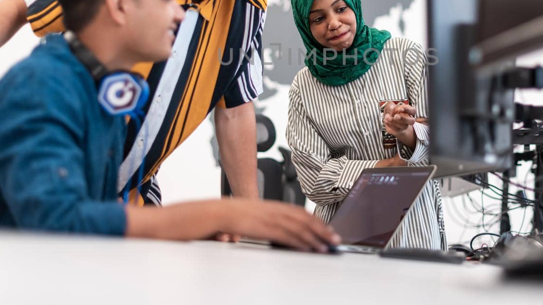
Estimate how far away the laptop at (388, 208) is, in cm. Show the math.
Opposite edges: (345, 249), (435, 167)
True size: about 27.4 cm
Apparent size = sqrt((435 - 345)^2 + (249 - 167)^2) = 122 px
Focal length: about 680 px
Distance = focal length * true size / apparent size = 680 * 27.4 / 122 = 152.7 cm
